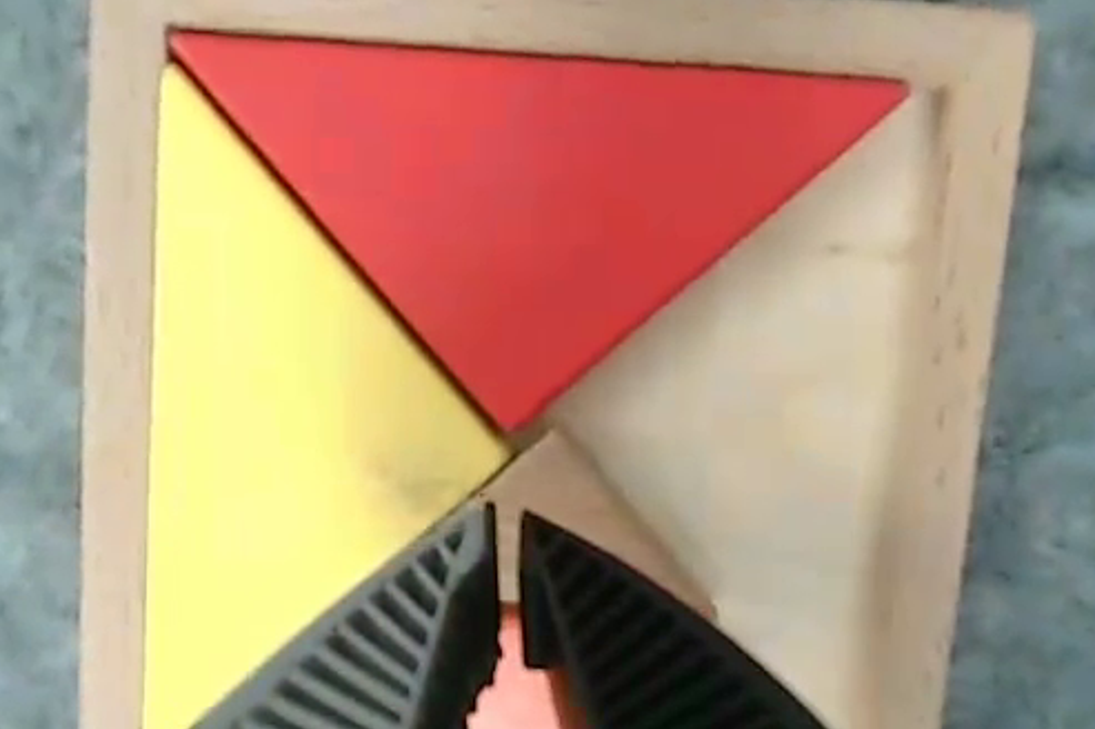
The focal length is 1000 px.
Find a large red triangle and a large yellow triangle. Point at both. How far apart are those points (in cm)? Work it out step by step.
Large red triangle: pixel (538, 201), depth ~ 13.2 cm
Large yellow triangle: pixel (272, 423), depth ~ 13.7 cm
Gap across the image ~ 4.7 cm
Depth gap = 13.7 - 13.2 = 0.5 cm
Straight-line distance = sqrt(gap across the image**2 + depth gap**2) = sqrt(4.7**2 + 0.5**2) = 4.7 cm
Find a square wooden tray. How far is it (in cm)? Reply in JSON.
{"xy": [982, 334], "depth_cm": 13.4}
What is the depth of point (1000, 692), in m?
0.148
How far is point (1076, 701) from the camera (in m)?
0.148
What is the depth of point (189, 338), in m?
0.136
